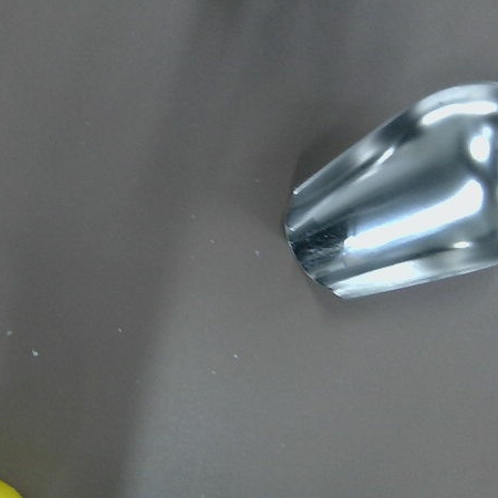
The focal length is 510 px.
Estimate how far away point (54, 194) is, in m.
0.30
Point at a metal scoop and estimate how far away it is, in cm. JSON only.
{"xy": [459, 183], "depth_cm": 28.2}
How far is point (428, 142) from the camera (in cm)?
27.9
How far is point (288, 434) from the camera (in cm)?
30.9
